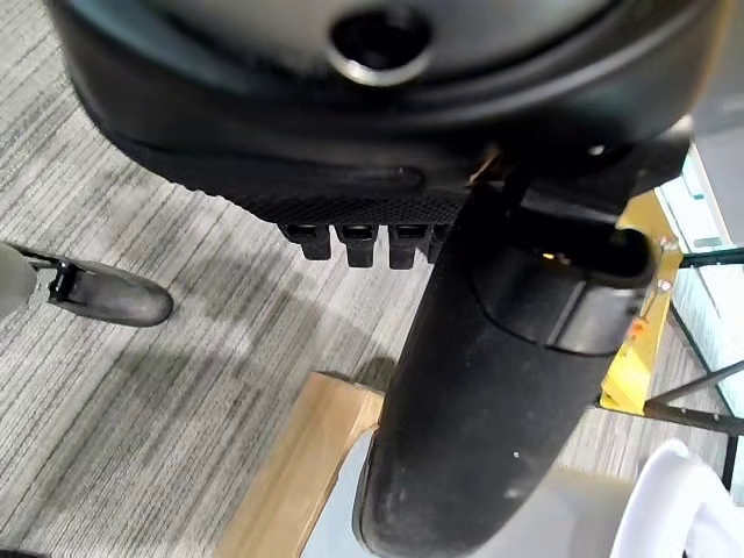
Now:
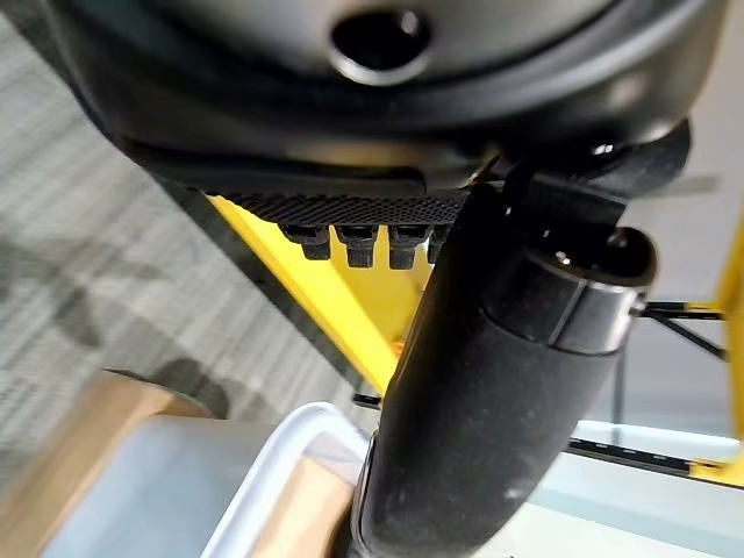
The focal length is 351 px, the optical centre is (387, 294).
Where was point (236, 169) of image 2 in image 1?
on the gripper
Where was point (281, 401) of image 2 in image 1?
hidden
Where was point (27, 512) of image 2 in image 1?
[266, 522]
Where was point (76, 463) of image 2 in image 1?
[305, 474]
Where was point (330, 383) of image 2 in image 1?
hidden
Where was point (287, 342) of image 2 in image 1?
hidden
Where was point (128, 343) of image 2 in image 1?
[332, 343]
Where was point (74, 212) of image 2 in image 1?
hidden
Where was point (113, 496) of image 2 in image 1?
[350, 528]
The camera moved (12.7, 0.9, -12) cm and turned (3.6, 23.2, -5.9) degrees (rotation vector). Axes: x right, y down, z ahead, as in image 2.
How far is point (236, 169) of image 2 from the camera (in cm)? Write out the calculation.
Match in image 1: it moves with the camera, so can't triangulate
Depth ≈ 6.1 cm
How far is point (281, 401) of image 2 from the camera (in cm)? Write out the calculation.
Match in image 1: hidden, so can't triangulate
Depth ≈ 91.0 cm
